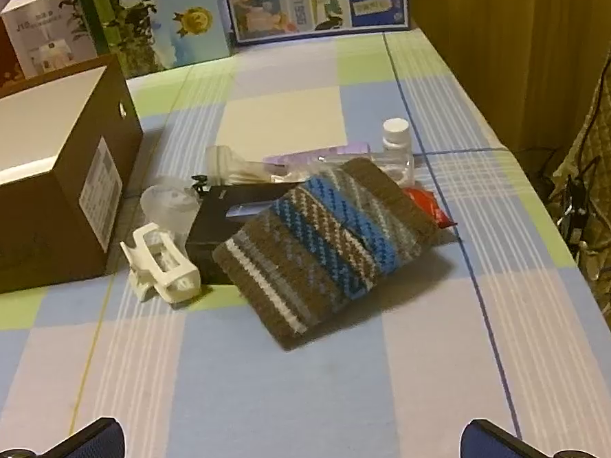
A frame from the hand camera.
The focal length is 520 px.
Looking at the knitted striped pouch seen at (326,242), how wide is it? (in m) roughly 0.089 m
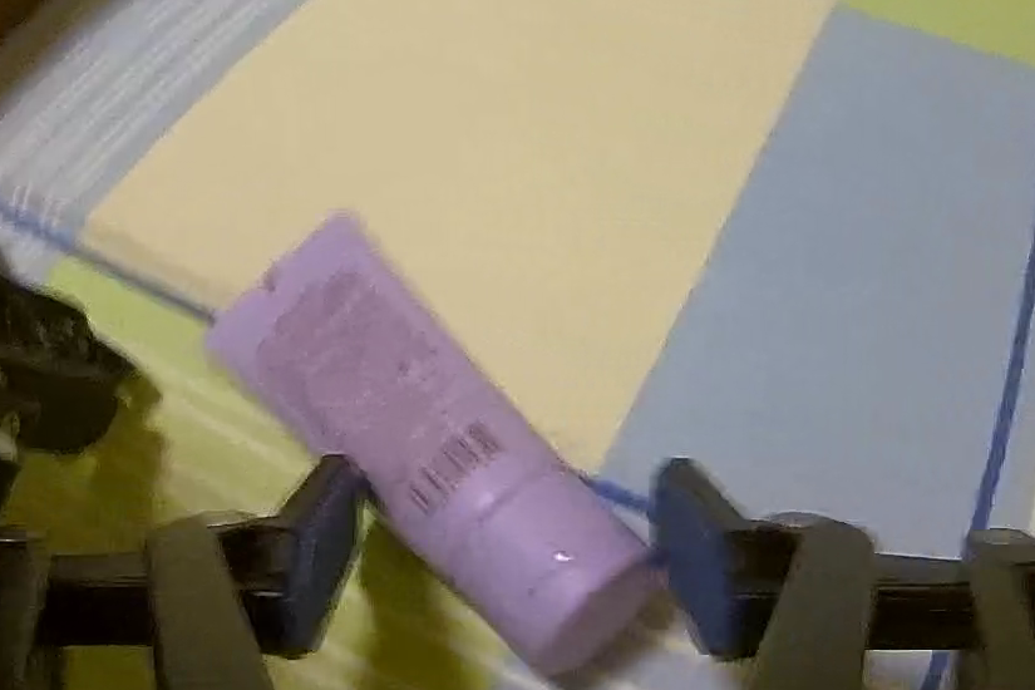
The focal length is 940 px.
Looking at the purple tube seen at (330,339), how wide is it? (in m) roughly 0.029 m
